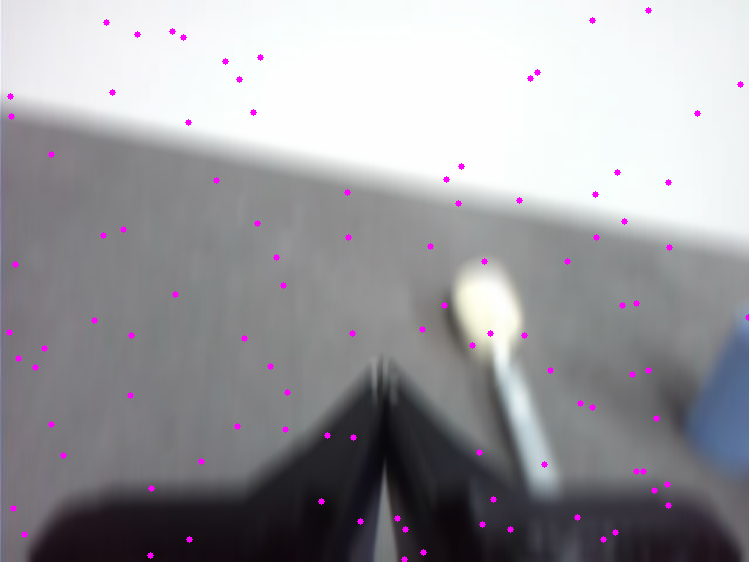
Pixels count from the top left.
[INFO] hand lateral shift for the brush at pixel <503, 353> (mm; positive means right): 97
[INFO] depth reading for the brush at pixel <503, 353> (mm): 428
